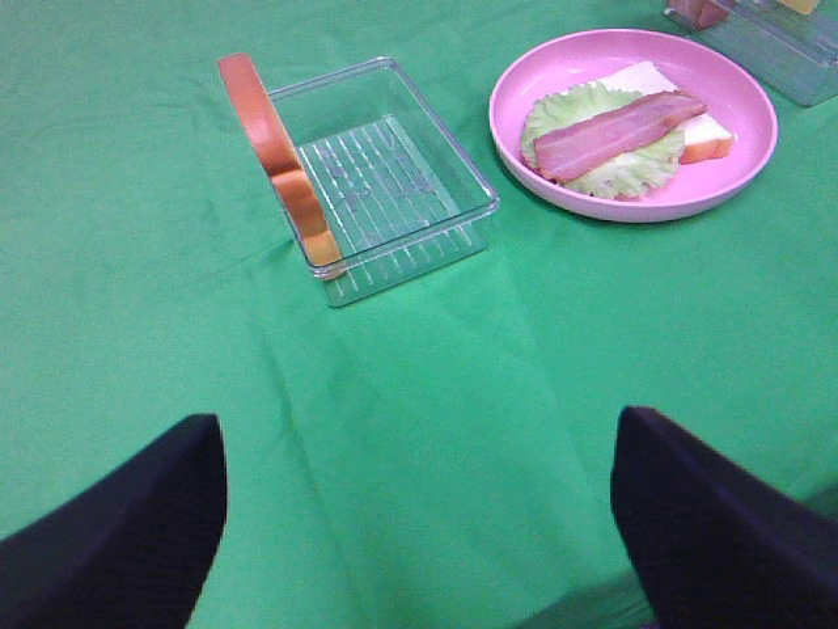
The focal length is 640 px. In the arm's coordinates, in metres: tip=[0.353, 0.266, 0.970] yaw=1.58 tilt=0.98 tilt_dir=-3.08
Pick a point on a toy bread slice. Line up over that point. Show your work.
Toy bread slice: pixel (266, 131)
Where the gripper would land: below the picture
Error right in the picture ~ -0.091 m
Error up in the picture ~ 0.236 m
Picture right, in the arm's axes = (cos(yaw), sin(yaw)) = (cos(1.58), sin(1.58)) = (-0.009, 1.000)
Picture up, in the arm's axes = (-sin(yaw), cos(yaw)) = (-1.000, -0.009)
Move = error right * picture right + error up * picture up = -0.091 * (-0.009, 1.000) + 0.236 * (-1.000, -0.009) = (-0.235, -0.093) m
New position = tip + move = (0.353, 0.266) + (-0.235, -0.093) = (0.118, 0.173) m
Length of the move = sqrt((-0.235)**2 + (-0.093)**2) = 0.253 m
Already lined up (within 0.02 m)? 0.253 >= 0.02, so no
